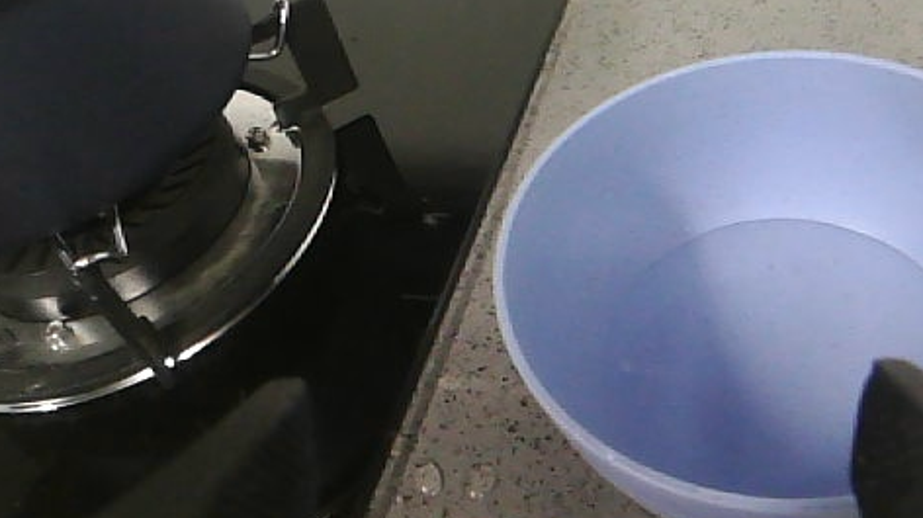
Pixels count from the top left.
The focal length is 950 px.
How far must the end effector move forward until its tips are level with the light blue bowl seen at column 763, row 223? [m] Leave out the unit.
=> 0.196
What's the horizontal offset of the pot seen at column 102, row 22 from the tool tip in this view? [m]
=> left: 0.134
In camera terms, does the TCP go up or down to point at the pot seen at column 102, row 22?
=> up
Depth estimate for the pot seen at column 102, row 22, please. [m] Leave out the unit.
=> 0.268
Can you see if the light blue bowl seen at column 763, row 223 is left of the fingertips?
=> No
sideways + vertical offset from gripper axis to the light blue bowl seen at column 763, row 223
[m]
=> right: 0.060, down: 0.056
